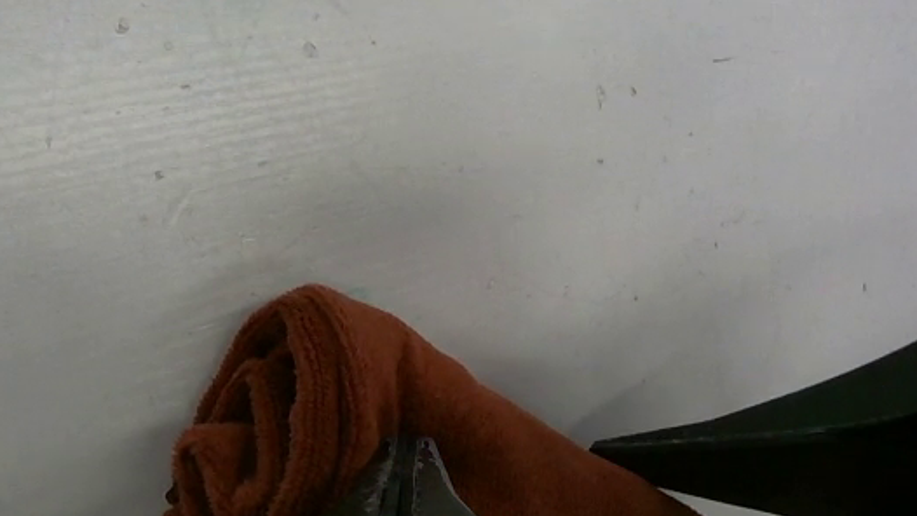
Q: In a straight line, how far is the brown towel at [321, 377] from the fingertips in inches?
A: 1.0 in
